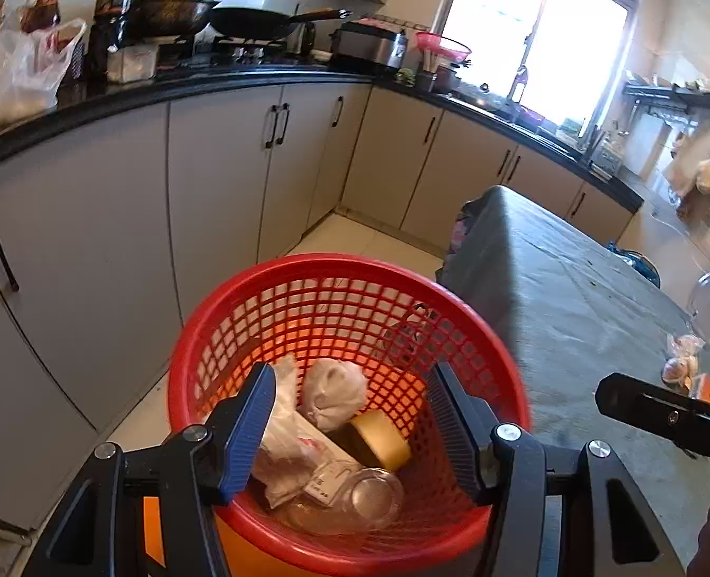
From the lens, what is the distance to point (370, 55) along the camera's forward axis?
121.1 cm

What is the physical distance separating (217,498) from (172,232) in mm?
700

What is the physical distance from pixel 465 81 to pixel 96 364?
2.16 m

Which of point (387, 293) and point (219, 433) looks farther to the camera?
point (387, 293)

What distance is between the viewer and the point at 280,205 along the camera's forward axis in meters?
1.10

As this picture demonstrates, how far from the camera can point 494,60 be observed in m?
1.48

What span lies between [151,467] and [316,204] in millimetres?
1433

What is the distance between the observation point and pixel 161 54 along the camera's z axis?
1.756 ft

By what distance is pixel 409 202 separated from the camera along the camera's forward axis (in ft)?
5.20

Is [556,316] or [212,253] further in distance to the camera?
[212,253]

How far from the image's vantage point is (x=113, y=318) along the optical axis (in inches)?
21.18

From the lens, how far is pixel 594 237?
1.28 metres

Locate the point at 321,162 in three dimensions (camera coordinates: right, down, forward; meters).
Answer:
(-0.135, -0.510, 1.249)

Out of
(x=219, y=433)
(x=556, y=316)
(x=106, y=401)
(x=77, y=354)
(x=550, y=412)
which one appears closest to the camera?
(x=219, y=433)

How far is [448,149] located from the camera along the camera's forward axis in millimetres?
1364

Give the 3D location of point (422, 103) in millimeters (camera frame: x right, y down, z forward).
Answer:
(311, -844, 1289)

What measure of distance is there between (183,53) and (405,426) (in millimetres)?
900

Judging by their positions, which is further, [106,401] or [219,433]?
[106,401]

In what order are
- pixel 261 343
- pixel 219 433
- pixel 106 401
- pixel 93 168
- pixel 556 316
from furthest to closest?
pixel 106 401 → pixel 93 168 → pixel 556 316 → pixel 261 343 → pixel 219 433

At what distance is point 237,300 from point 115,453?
13.9cm

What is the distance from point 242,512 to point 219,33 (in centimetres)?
118.6

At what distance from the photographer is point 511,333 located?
24.2 centimetres

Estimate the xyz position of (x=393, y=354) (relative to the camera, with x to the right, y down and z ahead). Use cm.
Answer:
(3.3, 5.6, 27.3)
